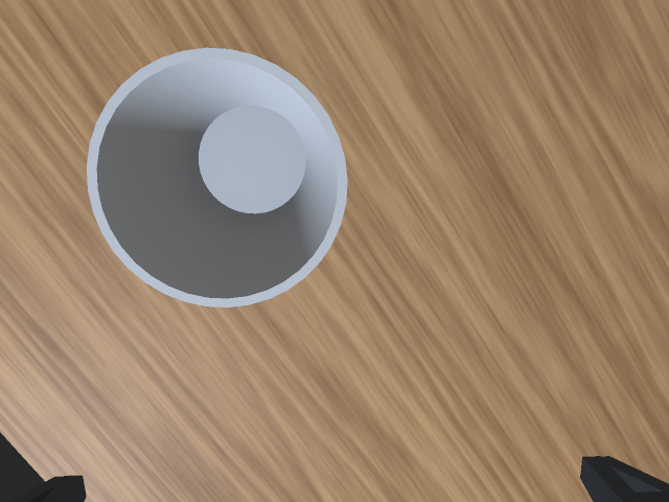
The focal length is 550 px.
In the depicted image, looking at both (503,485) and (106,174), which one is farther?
(503,485)

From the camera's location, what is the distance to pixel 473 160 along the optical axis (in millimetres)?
260

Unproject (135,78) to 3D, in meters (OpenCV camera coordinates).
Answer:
(-0.057, -0.050, 0.160)

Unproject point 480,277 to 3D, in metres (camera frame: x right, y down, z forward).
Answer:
(0.072, 0.013, 0.274)

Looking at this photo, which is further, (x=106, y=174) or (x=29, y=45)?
(x=29, y=45)

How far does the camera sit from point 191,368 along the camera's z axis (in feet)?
0.923

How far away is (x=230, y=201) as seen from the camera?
0.257 metres

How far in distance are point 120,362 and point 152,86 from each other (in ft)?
0.534

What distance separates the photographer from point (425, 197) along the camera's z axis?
263 mm

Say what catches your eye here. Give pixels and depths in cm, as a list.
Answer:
- cup (216, 177): 25.4 cm

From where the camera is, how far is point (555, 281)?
0.903ft

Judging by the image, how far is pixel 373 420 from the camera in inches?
11.46

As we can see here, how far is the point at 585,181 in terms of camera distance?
0.263m

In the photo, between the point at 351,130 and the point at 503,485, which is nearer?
the point at 351,130

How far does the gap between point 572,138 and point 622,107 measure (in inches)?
1.03

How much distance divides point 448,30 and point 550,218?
0.100 metres

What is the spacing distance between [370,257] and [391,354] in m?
0.052

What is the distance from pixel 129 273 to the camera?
0.268 metres
